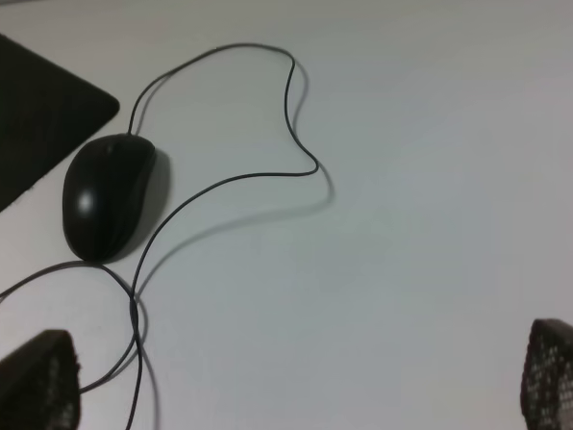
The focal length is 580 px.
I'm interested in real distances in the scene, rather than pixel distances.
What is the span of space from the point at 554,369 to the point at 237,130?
43.0 centimetres

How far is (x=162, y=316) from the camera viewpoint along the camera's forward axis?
0.410m

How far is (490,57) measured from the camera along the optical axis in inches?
21.31

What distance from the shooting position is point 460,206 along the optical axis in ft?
1.466

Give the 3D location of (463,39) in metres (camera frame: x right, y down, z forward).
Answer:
(0.166, -0.164, 0.558)

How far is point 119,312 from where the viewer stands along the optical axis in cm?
41.5

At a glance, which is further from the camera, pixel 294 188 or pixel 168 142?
pixel 168 142

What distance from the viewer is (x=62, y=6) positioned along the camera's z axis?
0.630m

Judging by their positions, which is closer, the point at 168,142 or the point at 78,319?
the point at 78,319

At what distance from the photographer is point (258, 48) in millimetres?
571

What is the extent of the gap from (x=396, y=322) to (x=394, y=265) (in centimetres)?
4.4

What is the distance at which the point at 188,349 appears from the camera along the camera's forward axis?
0.394m

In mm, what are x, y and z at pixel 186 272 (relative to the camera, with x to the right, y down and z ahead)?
(-73, 42, 429)

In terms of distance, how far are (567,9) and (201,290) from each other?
44.5 centimetres

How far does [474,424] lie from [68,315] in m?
0.279

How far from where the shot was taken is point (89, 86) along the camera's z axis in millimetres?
542

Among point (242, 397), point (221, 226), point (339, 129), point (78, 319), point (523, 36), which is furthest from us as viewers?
point (523, 36)

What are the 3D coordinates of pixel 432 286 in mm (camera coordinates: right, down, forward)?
(101, 50, 410)

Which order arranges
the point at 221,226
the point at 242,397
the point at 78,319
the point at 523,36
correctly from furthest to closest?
the point at 523,36 > the point at 221,226 > the point at 78,319 > the point at 242,397

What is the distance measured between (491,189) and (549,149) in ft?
0.211

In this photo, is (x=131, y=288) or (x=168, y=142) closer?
(x=131, y=288)

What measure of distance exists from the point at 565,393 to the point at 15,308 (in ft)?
1.332

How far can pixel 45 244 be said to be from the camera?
1.482 ft
